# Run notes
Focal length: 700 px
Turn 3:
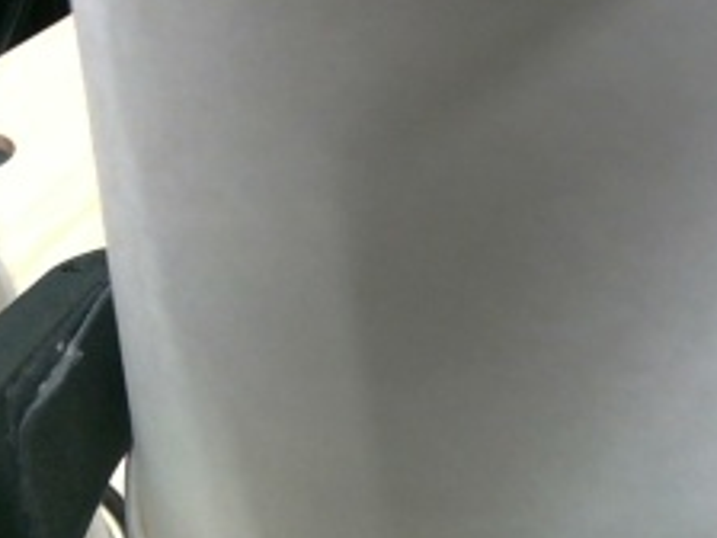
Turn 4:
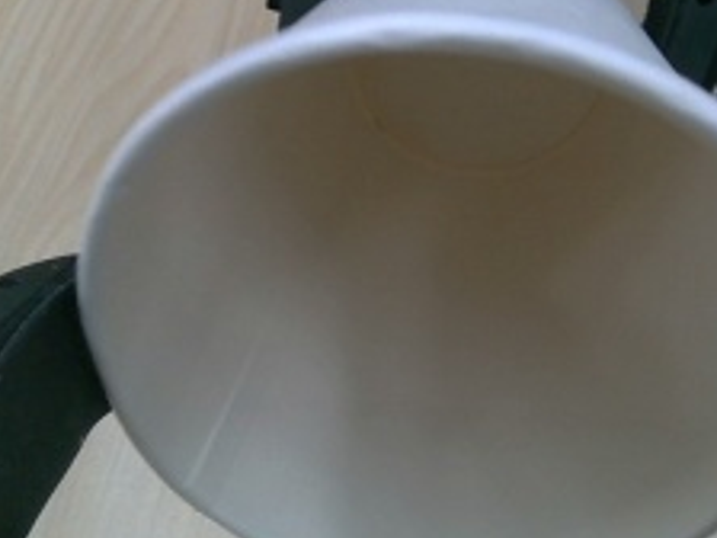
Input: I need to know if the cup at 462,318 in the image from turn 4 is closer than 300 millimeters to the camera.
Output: yes
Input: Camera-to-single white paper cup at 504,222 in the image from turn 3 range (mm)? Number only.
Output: 43
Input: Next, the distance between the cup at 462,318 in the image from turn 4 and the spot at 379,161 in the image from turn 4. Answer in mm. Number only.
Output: 41
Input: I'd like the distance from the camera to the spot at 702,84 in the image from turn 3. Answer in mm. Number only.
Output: 39
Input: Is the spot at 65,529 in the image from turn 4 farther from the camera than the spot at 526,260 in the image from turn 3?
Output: yes
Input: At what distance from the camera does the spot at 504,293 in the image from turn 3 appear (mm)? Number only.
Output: 46
